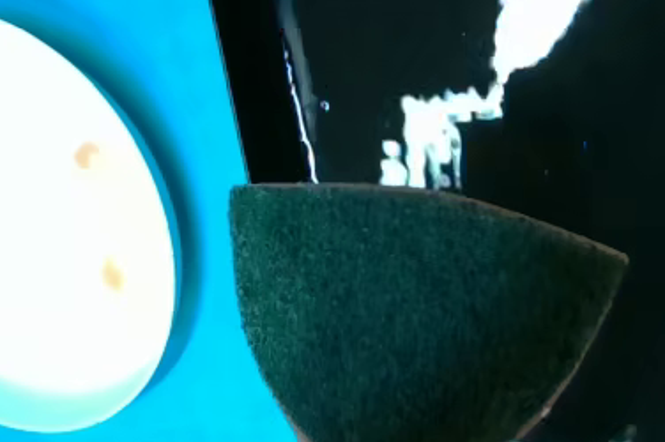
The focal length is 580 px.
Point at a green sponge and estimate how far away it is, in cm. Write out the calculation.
Position in the image: (427, 299)
Opposite edges: (259, 363), (577, 363)
Size in the image = 577 - 259 = 318 px
Real size ≈ 4.5 cm
Depth = focal length × real size / size in the image = 580 × 4.5 / 318 = 8.2 cm
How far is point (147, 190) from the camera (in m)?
0.243
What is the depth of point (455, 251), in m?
0.076
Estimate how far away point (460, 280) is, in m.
0.076
